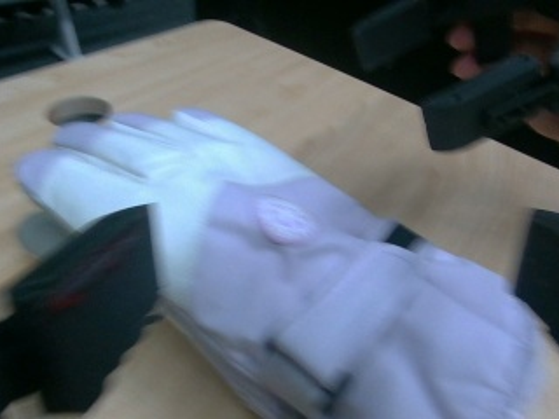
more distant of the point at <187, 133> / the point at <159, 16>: the point at <159, 16>
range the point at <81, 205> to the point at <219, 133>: 8.2 centimetres
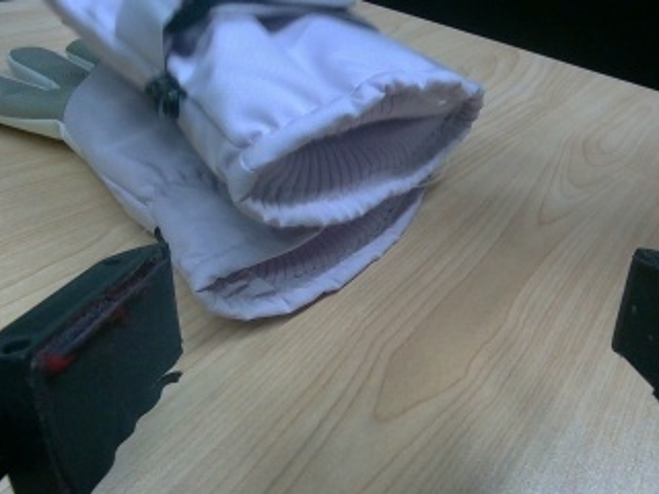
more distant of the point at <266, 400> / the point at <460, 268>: the point at <460, 268>
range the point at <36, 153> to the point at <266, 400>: 18.0 centimetres
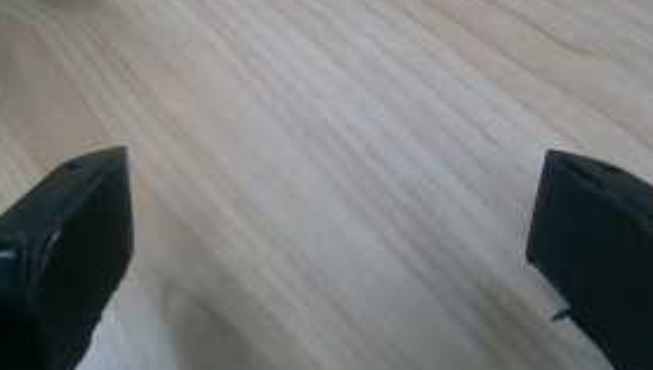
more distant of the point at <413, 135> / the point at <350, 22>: the point at <350, 22>
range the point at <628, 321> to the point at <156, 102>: 12.2 centimetres
